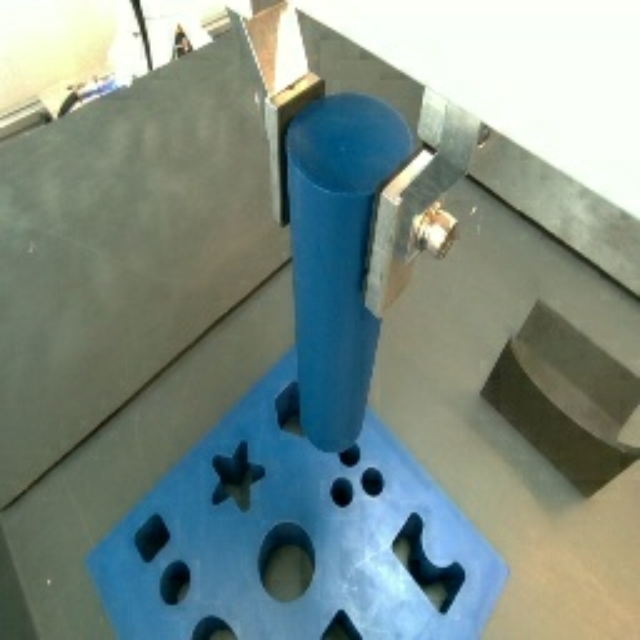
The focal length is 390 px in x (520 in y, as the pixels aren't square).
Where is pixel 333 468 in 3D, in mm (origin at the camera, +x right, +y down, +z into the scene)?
(18, 91, 325)

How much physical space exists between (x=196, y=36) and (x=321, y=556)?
718mm

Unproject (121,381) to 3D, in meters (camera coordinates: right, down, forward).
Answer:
(-0.196, 0.045, 0.398)

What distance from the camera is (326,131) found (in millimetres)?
129

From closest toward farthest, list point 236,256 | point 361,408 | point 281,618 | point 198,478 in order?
point 361,408
point 281,618
point 198,478
point 236,256

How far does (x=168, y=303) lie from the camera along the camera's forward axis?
41.9 cm

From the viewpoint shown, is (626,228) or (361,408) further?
(626,228)

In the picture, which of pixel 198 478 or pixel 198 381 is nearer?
pixel 198 478

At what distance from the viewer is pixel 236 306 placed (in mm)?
467

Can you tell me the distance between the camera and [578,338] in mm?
428

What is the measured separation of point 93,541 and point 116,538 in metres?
0.07

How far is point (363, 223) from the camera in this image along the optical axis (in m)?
0.12

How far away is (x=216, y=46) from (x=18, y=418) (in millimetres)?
347

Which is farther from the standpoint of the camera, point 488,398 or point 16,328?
point 488,398

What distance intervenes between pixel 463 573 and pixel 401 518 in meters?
0.05

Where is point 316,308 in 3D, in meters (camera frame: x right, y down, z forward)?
(0.001, -0.004, 0.151)

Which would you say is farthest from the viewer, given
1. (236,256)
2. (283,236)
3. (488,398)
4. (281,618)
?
(283,236)

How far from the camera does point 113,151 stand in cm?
38.4

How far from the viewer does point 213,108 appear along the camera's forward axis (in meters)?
0.43

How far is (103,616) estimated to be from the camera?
316 millimetres

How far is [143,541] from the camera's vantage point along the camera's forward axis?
1.009 feet

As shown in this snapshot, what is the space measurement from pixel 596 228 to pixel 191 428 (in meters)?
0.54

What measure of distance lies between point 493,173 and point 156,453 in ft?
1.75
